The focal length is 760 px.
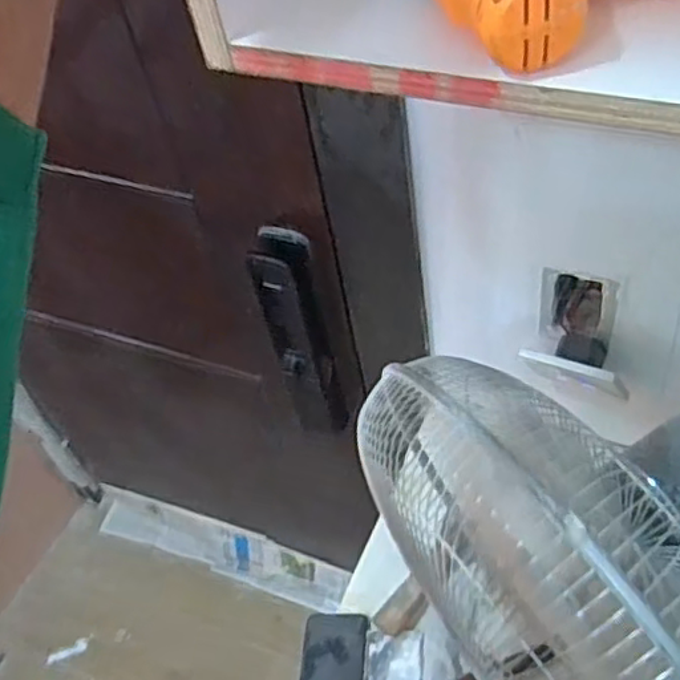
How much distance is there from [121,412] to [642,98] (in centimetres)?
170.3

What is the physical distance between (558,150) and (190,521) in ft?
5.445

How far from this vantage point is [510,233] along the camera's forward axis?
0.833m

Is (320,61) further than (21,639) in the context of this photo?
No

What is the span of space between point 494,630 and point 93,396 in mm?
1509

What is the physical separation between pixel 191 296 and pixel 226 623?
100.7 cm

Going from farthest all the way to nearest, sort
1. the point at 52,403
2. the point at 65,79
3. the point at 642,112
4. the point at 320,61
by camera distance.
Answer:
the point at 52,403
the point at 65,79
the point at 320,61
the point at 642,112

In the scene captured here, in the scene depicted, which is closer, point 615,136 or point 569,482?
point 569,482

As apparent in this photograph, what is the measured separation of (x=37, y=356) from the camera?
178.2 centimetres

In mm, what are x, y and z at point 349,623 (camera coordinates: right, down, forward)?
(14, 336, 932)

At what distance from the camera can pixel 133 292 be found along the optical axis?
1.423 metres

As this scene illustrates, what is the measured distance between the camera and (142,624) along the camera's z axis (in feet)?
6.749

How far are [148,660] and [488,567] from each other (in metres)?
1.686

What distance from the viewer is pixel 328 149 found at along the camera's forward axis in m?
0.844

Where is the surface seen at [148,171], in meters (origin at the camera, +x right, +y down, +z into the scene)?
(-0.258, -0.229, 1.046)

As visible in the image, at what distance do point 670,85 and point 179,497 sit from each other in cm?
182.1

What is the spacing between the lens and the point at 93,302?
147.2 centimetres

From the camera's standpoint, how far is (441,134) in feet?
2.470

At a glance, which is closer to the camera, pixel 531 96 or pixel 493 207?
pixel 531 96

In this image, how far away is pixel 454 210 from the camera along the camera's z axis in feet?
2.759

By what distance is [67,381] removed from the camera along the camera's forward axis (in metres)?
1.831

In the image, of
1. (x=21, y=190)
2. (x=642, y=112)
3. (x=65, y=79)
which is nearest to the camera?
(x=21, y=190)

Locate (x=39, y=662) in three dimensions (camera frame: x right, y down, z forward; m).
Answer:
(-0.750, 0.805, 2.042)
